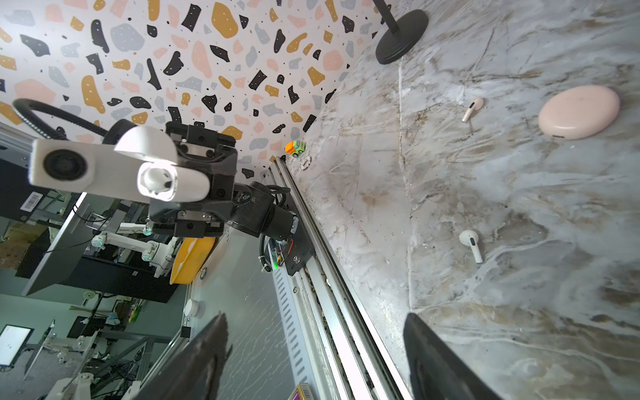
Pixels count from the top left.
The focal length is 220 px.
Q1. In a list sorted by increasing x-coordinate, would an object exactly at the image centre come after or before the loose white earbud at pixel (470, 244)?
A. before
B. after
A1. A. before

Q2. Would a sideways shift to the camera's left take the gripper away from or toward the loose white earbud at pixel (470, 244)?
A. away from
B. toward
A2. A. away from

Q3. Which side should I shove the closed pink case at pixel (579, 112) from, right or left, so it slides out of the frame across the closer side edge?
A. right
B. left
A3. B. left

